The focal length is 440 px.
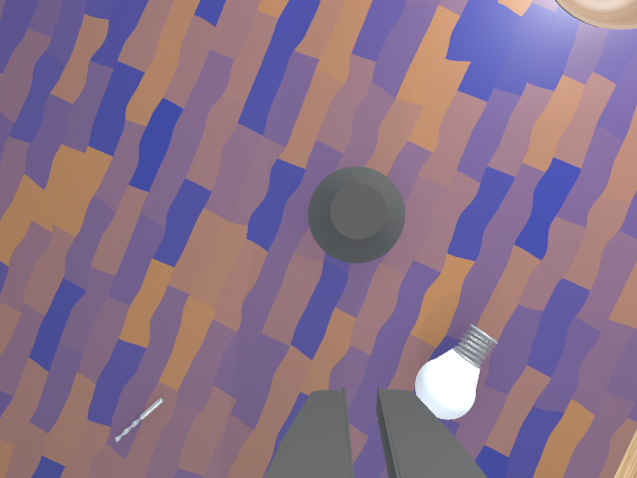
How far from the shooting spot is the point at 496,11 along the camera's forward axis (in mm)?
374

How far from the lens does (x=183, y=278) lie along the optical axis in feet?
1.295

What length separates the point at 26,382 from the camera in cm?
40.6

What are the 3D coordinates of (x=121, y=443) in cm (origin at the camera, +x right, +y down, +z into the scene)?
(-18.0, 18.8, 40.1)

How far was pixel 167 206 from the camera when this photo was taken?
395mm

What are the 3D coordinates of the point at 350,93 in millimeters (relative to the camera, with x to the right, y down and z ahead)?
(28, -128, 383)

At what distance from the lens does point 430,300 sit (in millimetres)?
381

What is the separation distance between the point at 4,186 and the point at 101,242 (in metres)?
0.105

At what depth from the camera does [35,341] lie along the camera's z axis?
40.4 centimetres

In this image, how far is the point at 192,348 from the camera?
395mm

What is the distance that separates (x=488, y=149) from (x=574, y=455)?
27.3cm

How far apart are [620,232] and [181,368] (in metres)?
0.400

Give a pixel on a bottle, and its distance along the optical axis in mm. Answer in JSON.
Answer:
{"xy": [356, 214], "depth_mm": 234}

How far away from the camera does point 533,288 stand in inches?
14.78

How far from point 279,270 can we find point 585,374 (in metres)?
0.278

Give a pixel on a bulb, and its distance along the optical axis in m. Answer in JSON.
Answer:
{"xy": [454, 376], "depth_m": 0.339}
